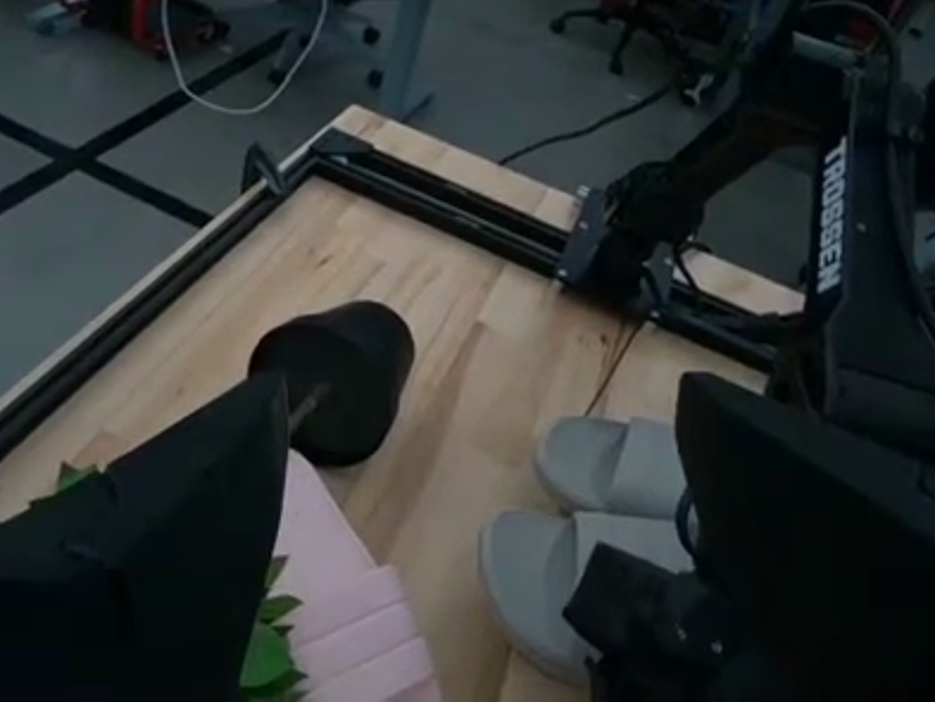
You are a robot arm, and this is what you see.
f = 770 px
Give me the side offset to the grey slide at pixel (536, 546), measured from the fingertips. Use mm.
To line the gripper up with the grey slide at pixel (536, 546), it needs to move 69 mm right.
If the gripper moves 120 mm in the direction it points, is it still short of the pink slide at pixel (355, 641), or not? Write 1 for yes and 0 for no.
1
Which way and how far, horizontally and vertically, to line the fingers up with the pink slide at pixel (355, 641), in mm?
Lining up the fingers on the pink slide at pixel (355, 641) means moving them 48 mm left and 303 mm down.
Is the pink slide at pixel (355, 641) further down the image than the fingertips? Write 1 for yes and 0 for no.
1.
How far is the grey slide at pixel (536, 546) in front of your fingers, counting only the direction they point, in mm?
The approach-axis offset between the TCP and the grey slide at pixel (536, 546) is 333 mm.
